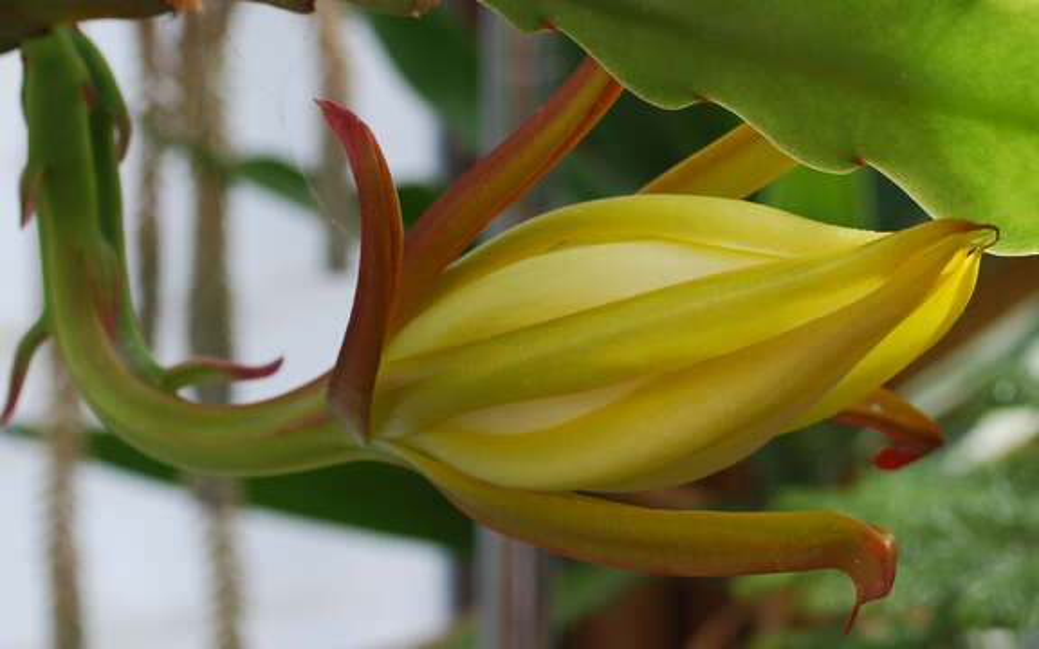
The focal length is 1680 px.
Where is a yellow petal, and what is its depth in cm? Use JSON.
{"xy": [666, 368], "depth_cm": 26.3}
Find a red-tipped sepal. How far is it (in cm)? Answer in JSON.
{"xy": [675, 532], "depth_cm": 26.2}
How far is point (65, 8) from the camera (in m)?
0.30
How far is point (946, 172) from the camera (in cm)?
25.8
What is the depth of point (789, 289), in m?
0.25
